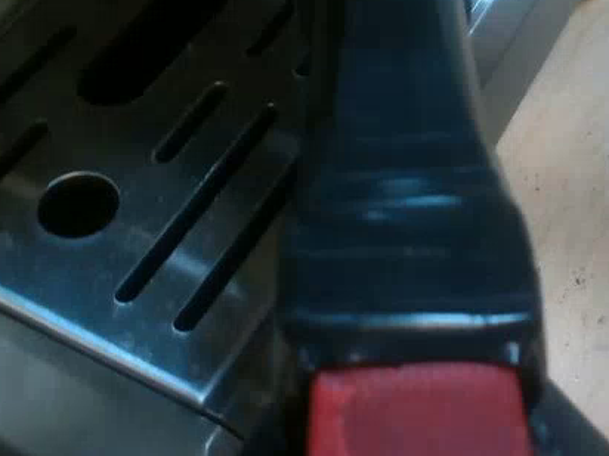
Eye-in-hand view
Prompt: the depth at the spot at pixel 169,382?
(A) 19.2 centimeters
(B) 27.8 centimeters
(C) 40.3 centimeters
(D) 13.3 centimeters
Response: (A) 19.2 centimeters

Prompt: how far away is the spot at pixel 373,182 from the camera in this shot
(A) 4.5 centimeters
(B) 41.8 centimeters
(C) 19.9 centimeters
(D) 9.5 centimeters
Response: (D) 9.5 centimeters

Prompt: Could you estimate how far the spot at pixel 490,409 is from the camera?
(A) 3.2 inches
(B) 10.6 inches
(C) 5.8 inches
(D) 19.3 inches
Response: (A) 3.2 inches

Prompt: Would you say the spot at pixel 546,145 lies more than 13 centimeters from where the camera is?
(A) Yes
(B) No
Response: (A) Yes

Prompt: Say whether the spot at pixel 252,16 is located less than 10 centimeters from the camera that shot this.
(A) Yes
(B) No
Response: (B) No

